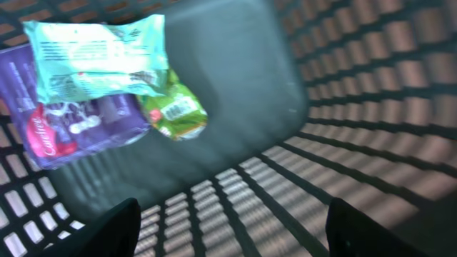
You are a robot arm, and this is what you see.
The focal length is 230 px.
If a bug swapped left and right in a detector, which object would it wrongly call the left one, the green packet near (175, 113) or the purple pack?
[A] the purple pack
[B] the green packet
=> [B] the green packet
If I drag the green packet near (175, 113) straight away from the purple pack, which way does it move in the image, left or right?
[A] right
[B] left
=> [A] right
